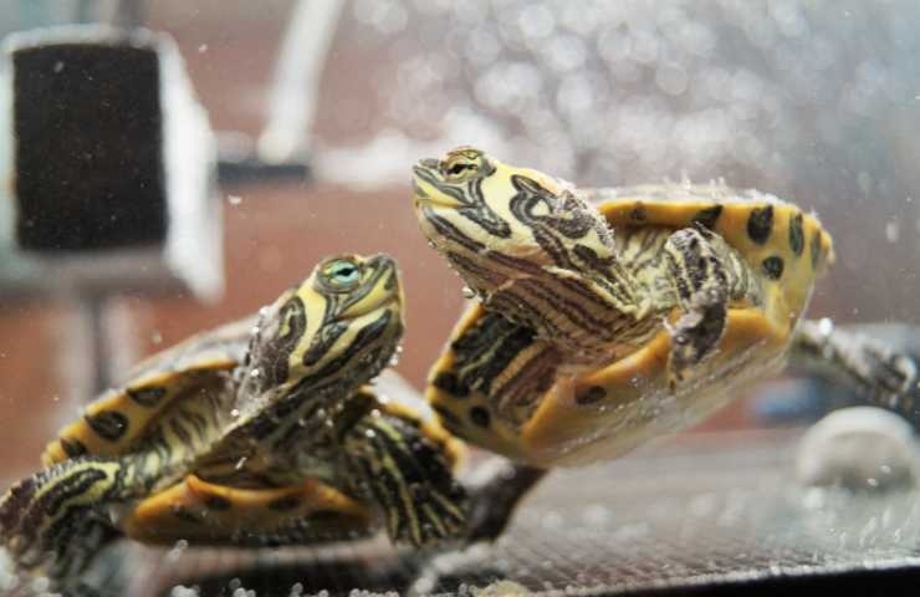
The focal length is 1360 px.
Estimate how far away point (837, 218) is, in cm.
37.8
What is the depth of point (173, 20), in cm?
40.5
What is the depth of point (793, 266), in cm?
35.4
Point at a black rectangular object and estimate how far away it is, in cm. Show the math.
Position in the image: (87, 148)
Endpoints: (85, 44), (92, 248)
Apparent size = sqrt((92 - 85)^2 + (248 - 44)^2) = 204 px
Real size ≈ 5.3 cm
Distance = focal length * real size / apparent size = 1360 * 5.3 / 204 = 35.3 cm
